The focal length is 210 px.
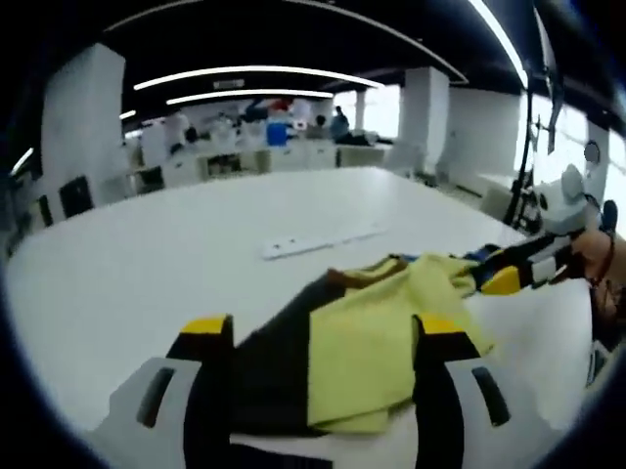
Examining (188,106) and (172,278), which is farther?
(188,106)

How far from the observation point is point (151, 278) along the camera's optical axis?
0.248 metres

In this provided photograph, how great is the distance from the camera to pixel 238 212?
49.0cm

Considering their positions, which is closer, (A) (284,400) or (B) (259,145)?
(A) (284,400)

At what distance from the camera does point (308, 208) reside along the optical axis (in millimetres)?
523

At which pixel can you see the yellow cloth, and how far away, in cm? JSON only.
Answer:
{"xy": [377, 336], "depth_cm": 19.2}

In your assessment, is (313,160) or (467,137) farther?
(467,137)

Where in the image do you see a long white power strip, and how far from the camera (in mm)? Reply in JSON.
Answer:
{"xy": [322, 240], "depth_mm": 387}

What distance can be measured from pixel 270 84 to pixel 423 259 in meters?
6.520

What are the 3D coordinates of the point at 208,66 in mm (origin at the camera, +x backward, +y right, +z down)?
(-2928, -2403, -3484)

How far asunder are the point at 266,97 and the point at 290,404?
6.555 meters

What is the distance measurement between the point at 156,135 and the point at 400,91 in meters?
5.061

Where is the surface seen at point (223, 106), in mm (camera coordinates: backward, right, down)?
(-4731, -2799, -3546)

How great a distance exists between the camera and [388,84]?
13.992 feet

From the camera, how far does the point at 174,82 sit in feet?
10.588

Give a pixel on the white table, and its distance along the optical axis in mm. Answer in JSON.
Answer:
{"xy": [147, 263], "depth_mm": 279}

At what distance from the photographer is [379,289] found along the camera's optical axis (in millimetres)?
243

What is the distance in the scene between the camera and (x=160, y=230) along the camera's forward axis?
388mm

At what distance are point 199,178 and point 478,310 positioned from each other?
86.95 inches

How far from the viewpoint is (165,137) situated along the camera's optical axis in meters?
1.488
